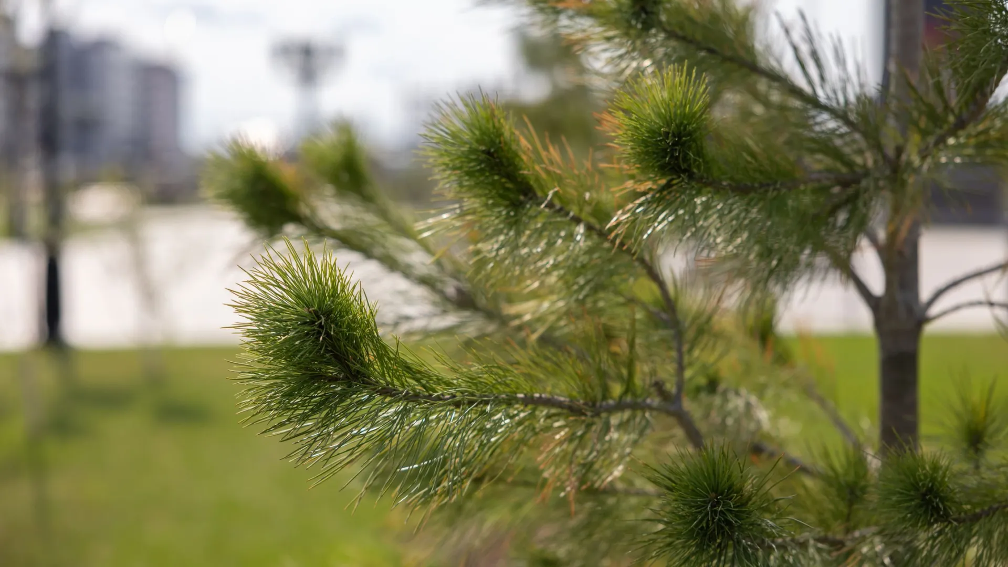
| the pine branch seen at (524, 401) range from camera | 91.1 centimetres |
